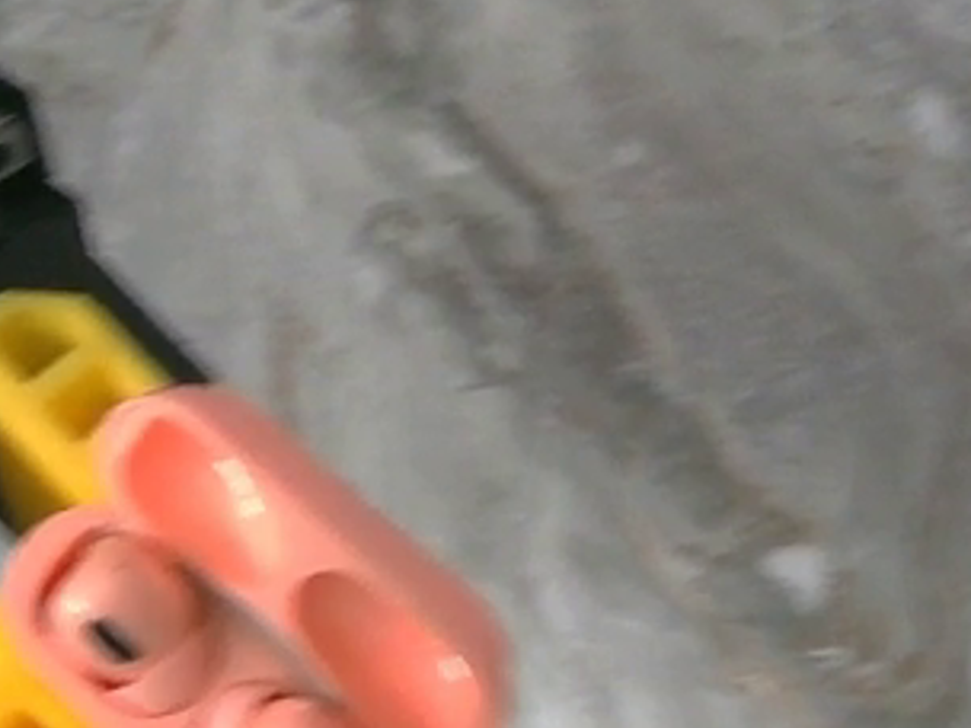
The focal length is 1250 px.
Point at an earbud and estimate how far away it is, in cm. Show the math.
Position in the image: (129, 617)
Endpoints: (73, 558), (199, 685)
Size in the image = √((199 − 73)² + (685 − 558)²) = 179 px
True size ≈ 2.1 cm
Depth = focal length × true size / size in the image = 1250 × 2.1 / 179 = 14.7 cm
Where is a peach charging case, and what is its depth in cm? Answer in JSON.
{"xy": [330, 605], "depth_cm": 14.6}
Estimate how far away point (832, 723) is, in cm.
35.9
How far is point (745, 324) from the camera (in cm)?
44.0
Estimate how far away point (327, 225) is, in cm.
52.8
